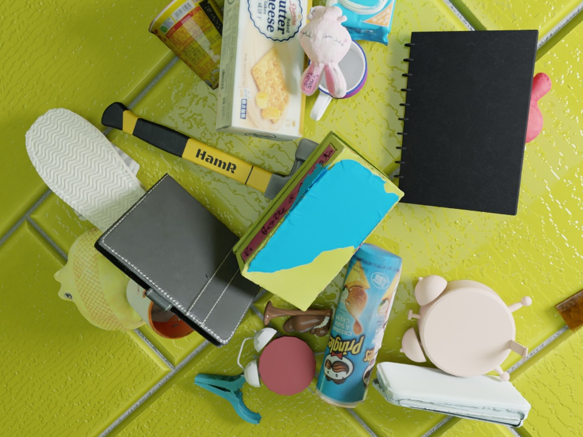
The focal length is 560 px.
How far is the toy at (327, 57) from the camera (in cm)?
68.0
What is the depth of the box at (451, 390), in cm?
77.8
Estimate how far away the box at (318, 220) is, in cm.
76.1
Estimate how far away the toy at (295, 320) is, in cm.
82.3
